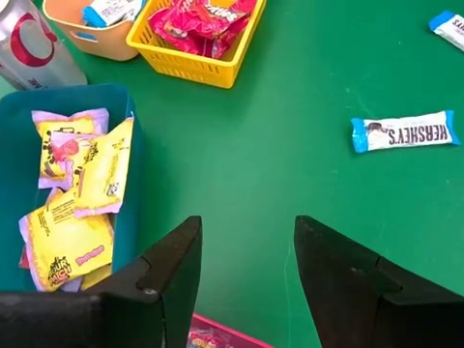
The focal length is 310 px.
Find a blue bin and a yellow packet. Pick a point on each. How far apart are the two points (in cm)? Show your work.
Blue bin: pixel (7, 196), depth ≈ 28.2 cm
Yellow packet: pixel (69, 242), depth ≈ 26.4 cm
Offset in the image plane ≈ 7.5 cm
Depth offset = 28.2 - 26.4 = 1.8 cm
Distance = √(offset in the image plane² + depth offset²) = √(7.5² + 1.8²) = 7.7 cm
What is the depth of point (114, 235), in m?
0.224
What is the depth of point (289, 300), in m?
0.257
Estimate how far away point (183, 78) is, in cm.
34.7
